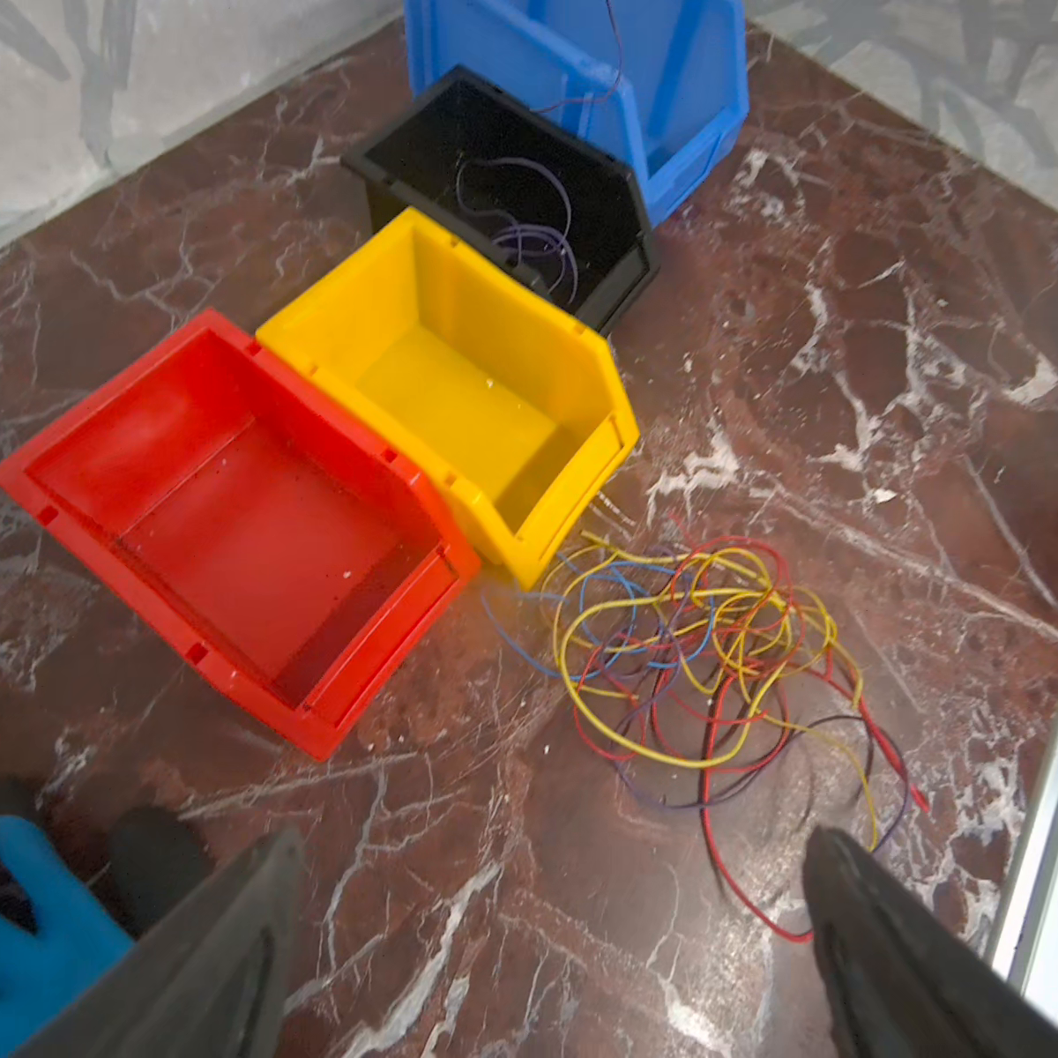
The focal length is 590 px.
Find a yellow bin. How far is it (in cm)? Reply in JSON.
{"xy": [477, 376], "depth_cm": 40.1}
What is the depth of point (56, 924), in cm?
23.9
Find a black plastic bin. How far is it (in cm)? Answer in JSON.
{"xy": [465, 130], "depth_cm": 42.8}
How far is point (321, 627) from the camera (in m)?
0.325
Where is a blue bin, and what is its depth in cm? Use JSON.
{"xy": [542, 46], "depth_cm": 37.4}
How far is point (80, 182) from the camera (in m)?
0.439
